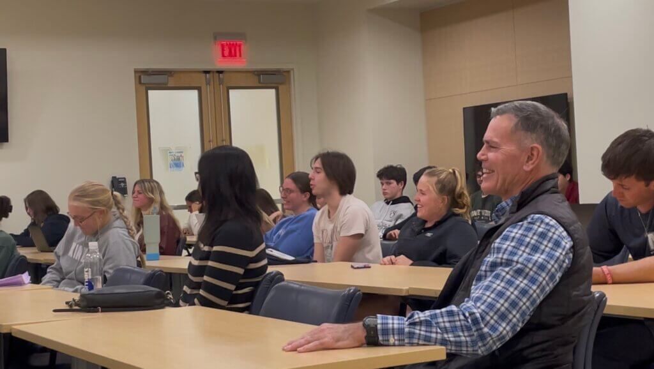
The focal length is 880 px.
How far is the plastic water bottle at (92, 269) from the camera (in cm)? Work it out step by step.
Edge pixels: (91, 241), (93, 290)
Real size: about 24.7 cm
Size in pixels = sqrt((93 - 91)^2 + (290 - 241)^2) = 49 px
Depth = focal length * real size / size in pixels = 880 * 24.7 / 49 = 443.6 cm
